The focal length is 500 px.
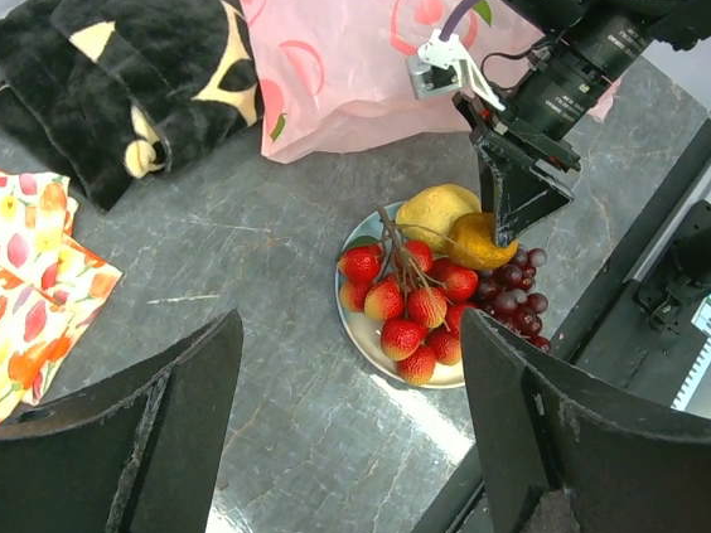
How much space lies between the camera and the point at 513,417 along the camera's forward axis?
0.333 feet

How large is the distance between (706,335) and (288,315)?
1.651 ft

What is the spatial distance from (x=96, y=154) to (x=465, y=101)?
0.361 meters

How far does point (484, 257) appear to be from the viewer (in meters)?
0.460

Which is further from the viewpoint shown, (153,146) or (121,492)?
(153,146)

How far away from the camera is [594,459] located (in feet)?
0.223

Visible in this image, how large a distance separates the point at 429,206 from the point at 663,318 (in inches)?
12.84

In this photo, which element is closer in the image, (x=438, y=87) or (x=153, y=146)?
(x=438, y=87)

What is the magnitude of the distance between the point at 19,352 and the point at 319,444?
0.884ft

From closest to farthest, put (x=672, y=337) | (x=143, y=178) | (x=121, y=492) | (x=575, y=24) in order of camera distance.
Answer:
(x=121, y=492) < (x=575, y=24) < (x=143, y=178) < (x=672, y=337)

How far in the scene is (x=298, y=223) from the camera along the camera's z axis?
54.2cm

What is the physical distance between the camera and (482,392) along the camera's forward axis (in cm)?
12.7

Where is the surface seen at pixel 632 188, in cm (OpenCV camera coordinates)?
(36.8, -10.4, 65.2)

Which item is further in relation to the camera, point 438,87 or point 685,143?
point 685,143

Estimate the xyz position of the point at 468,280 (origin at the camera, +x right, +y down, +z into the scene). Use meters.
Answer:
(0.108, 0.013, 0.473)

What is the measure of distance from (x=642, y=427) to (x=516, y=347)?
0.156ft

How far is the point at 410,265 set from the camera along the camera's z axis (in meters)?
0.456

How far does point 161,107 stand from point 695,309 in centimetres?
65.3

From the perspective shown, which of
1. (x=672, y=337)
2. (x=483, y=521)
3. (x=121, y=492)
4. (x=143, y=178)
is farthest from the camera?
(x=672, y=337)

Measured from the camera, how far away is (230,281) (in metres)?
0.506

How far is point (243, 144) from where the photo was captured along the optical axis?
1.838 feet

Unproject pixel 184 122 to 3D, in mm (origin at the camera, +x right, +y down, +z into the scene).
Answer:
(-166, -139, 475)

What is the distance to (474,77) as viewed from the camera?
363mm
